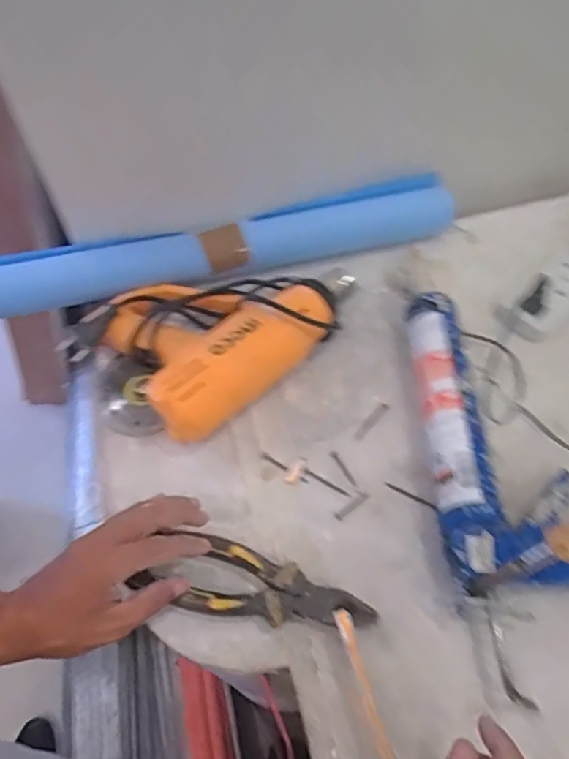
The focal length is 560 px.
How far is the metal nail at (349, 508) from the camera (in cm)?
49.5
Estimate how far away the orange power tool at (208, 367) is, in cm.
56.7
